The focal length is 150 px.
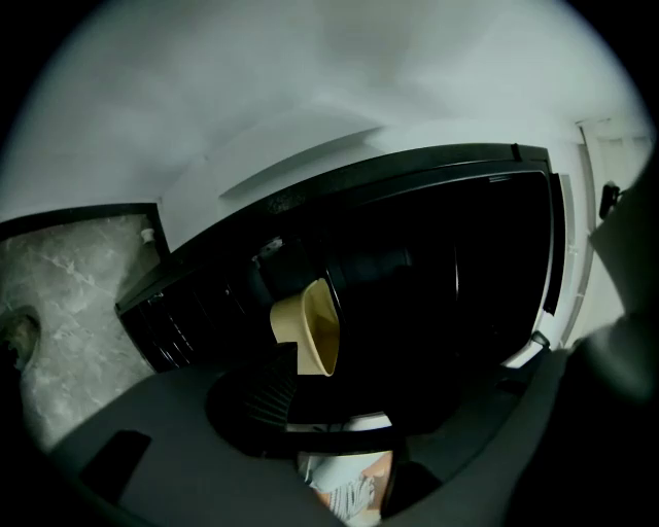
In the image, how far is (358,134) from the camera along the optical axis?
0.34 meters

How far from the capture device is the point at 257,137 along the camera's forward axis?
1.075 feet

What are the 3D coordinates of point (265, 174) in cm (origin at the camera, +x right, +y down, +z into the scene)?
(-18.4, -24.8, 37.8)

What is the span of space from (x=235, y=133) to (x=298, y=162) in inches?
8.10

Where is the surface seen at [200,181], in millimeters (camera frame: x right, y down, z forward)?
(-398, -249, 357)

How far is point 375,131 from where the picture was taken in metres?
0.35

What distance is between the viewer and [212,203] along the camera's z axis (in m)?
0.38

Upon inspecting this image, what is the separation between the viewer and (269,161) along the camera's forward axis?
1.156 ft

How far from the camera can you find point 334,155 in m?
0.39

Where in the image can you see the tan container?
(312, 330)

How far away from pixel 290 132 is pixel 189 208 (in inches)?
15.34

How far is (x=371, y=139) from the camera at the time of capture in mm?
368

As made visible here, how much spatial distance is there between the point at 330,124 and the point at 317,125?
3.2 cm

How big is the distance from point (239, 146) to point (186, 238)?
1.129 feet

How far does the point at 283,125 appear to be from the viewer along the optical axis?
0.32 metres
